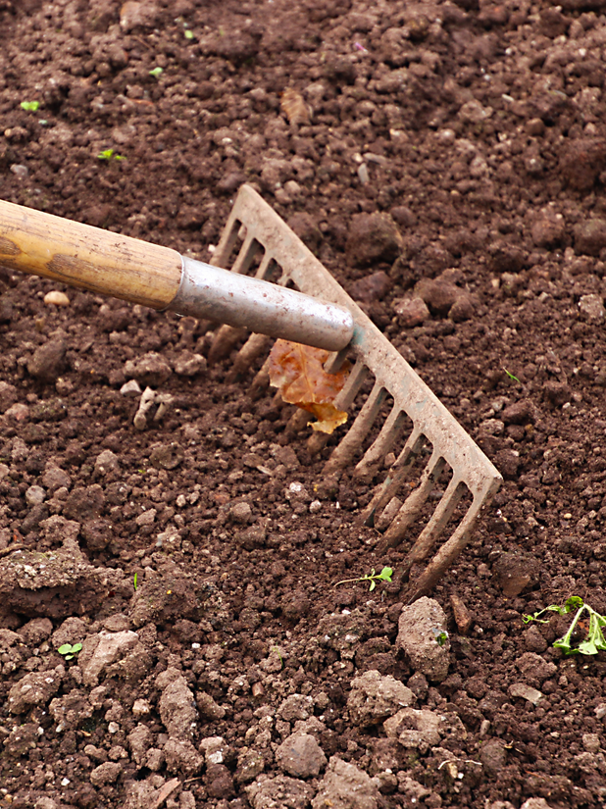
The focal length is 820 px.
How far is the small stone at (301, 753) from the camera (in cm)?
204.7
